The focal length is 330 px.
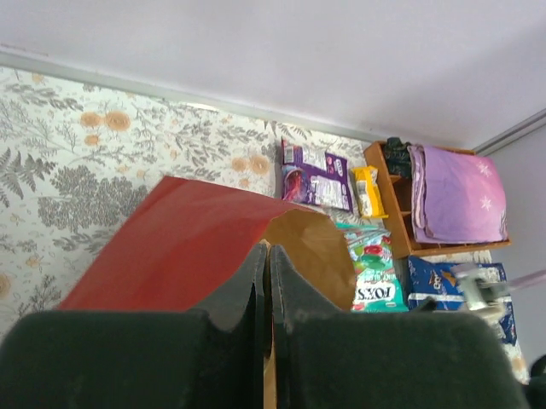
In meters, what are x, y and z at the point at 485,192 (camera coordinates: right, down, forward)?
(0.489, -0.038, 0.763)

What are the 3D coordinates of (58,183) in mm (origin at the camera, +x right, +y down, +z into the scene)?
(-321, -38, 486)

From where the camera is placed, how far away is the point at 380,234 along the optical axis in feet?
2.18

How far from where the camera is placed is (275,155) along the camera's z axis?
0.67 metres

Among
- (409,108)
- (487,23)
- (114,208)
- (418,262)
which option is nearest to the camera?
(114,208)

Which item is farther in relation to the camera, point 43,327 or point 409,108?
point 409,108

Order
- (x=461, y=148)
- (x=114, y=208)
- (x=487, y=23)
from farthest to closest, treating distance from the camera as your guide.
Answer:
(x=461, y=148)
(x=487, y=23)
(x=114, y=208)

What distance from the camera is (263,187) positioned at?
0.63 meters

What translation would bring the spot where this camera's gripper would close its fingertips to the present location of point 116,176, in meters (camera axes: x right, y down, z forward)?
(-0.249, -0.070, 0.376)

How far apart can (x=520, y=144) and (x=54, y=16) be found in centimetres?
103.1

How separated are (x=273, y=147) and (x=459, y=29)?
38.2 cm

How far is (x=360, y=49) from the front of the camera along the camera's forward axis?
0.58m

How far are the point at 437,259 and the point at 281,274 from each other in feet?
2.44

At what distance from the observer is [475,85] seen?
687 mm

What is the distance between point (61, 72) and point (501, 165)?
1.03 meters

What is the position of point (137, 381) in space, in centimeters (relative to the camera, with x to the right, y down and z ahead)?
(-1.3, 1.6, 3.0)

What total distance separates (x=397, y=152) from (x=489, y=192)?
254 mm

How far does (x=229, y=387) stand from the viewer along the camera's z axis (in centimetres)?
5.6

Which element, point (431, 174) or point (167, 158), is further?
point (431, 174)

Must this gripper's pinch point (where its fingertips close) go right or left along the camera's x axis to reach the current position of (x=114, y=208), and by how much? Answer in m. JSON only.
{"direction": "left", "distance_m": 0.242}

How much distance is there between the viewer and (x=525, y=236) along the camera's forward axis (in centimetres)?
81.2

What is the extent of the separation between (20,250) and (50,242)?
34 mm

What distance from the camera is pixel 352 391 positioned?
2.9cm

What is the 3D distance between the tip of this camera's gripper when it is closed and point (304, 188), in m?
0.50

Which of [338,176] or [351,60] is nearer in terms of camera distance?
[351,60]

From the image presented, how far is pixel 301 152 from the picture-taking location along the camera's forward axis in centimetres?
66.0

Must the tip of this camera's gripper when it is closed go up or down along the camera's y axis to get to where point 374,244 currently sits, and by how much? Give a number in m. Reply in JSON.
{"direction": "down", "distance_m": 0.052}
